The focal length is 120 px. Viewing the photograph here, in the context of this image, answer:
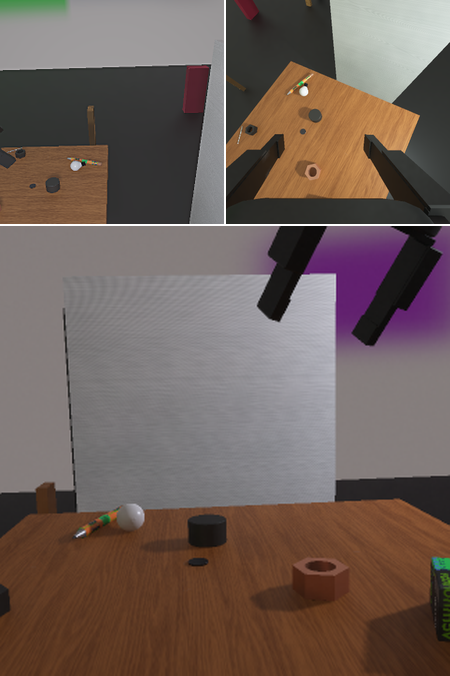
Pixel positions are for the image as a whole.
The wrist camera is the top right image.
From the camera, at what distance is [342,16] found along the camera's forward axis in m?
0.605

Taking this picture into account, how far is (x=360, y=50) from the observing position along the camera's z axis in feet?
2.439

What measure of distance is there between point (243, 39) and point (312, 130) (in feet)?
7.562

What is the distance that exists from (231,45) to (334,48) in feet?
6.544

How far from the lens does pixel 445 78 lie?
1365 millimetres

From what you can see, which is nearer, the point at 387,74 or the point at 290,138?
the point at 290,138

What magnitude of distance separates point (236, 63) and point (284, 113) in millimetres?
1884

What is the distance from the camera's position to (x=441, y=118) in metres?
1.229

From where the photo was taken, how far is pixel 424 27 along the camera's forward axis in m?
0.507

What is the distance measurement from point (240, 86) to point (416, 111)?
1981 mm

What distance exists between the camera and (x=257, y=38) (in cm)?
173.0

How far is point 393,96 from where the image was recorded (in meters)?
0.981

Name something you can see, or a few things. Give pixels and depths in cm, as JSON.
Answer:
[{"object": "cylinder", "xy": [315, 115], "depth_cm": 37.7}, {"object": "marker", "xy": [300, 83], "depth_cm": 43.7}, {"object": "nut", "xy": [310, 174], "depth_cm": 33.5}, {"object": "coin", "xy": [302, 131], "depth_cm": 38.4}]

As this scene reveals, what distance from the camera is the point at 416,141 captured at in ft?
3.821

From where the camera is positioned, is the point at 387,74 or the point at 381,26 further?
the point at 387,74

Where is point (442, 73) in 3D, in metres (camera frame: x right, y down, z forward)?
(1.068, -0.394, 1.387)

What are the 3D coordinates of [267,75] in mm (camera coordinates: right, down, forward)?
(-933, -479, 1486)
